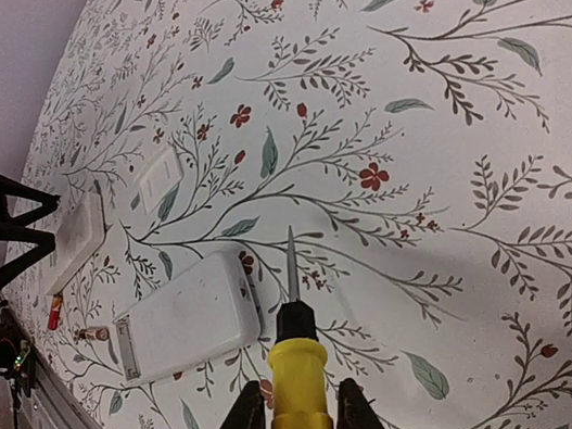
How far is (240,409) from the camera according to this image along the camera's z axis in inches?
2.95

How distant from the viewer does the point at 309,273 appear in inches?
7.17

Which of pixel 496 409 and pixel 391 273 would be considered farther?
pixel 391 273

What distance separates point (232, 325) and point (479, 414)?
0.405 feet

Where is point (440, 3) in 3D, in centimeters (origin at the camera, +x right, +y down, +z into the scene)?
(8.3, -11.3, 16.6)

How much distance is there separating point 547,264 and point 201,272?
170 mm

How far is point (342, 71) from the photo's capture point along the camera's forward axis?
7.66 inches

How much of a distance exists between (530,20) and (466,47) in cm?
3.8

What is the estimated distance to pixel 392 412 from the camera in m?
0.14

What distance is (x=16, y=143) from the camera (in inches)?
23.07

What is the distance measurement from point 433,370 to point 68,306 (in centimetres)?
35.3

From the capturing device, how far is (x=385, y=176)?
0.17 metres

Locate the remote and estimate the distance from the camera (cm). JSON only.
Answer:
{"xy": [191, 316], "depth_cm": 19.9}

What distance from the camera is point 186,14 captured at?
1.035ft

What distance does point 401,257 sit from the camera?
157 millimetres

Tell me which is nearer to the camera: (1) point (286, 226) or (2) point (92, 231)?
(1) point (286, 226)

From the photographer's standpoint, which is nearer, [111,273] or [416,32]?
[416,32]

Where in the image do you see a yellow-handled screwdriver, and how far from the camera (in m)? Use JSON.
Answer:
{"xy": [299, 369], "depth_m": 0.093}

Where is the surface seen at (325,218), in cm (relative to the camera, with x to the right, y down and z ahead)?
(1.9, 0.2, 18.3)
